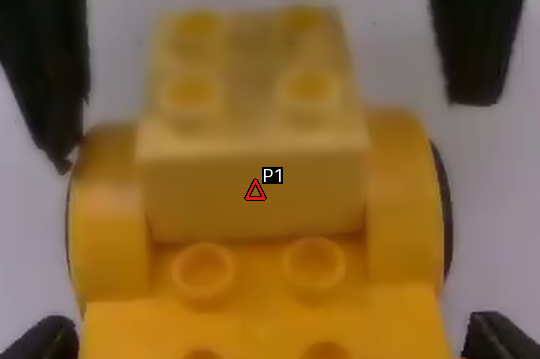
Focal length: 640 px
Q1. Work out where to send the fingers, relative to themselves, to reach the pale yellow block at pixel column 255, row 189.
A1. left: 0.4 centimeters; up: 2.4 centimeters; forward: 0.7 centimeters

